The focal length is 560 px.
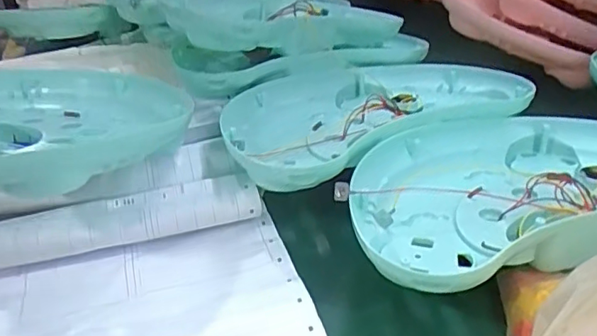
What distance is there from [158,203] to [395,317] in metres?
0.220

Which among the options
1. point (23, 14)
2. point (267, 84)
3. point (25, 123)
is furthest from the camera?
point (23, 14)

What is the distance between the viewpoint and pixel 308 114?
611 millimetres

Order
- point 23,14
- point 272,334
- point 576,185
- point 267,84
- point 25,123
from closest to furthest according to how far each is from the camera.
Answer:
point 272,334 → point 576,185 → point 25,123 → point 267,84 → point 23,14

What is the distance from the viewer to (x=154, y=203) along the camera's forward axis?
482 millimetres

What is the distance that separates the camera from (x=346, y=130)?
0.556m

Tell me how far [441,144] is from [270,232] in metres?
0.179

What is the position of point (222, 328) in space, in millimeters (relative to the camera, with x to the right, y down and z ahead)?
(-54, 115, 400)

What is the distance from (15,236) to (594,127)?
51.0 centimetres

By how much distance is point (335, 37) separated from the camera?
668 millimetres

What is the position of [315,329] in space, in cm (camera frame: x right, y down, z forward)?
(1.2, 11.3, 38.8)

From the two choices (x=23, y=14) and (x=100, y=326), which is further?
(x=23, y=14)

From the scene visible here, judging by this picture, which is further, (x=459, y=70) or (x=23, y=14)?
(x=23, y=14)

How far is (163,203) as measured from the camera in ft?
1.583

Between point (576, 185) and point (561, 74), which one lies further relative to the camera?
point (561, 74)

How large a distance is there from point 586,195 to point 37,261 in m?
0.443

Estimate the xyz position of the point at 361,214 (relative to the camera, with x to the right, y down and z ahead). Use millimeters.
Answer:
(47, 35, 419)

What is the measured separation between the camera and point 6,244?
0.442 metres

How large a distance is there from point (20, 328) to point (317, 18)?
44.0 centimetres

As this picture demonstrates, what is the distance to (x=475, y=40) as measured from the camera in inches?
26.75

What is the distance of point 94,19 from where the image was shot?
830 millimetres

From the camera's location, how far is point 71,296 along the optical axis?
1.434ft

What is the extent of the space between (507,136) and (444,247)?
7.43 inches
